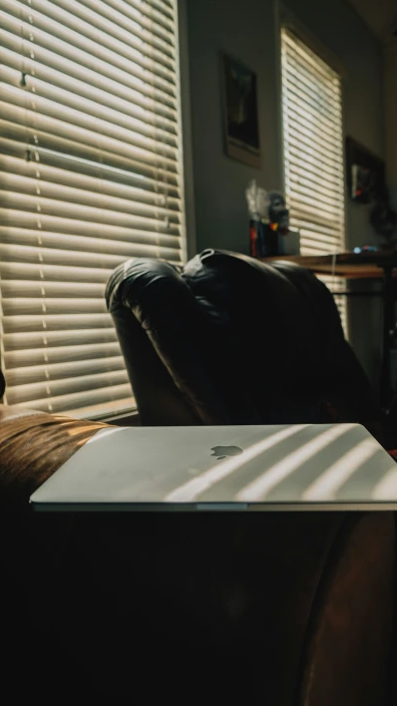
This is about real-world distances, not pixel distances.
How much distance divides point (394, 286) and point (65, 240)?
95.5 inches

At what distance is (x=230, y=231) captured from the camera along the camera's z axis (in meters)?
2.69

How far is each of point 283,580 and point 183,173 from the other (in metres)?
2.04

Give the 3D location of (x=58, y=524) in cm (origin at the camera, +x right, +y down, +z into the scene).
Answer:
(-15, 18, 61)

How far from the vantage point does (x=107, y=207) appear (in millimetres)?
1920

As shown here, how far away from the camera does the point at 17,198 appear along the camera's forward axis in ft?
5.25

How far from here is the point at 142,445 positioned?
0.63 meters

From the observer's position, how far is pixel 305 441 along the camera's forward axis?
594 mm

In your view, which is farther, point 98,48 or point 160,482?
point 98,48

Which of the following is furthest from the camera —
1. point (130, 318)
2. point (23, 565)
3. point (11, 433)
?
point (130, 318)

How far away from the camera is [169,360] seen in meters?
1.17

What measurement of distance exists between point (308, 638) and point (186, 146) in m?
2.12

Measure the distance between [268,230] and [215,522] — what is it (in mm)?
2280

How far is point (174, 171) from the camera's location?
2280 mm

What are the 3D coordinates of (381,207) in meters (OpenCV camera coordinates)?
(1.57, -1.25, 4.68)

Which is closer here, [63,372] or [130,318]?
[130,318]

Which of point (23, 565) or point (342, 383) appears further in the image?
point (342, 383)

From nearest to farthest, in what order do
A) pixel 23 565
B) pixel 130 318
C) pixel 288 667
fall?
pixel 288 667 → pixel 23 565 → pixel 130 318

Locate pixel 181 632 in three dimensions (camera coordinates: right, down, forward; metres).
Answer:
(-0.01, 0.25, 0.51)

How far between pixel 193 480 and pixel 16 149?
1402mm

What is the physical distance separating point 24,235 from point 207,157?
1.15 metres

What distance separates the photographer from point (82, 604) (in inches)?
22.5

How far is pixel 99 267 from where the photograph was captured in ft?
6.20
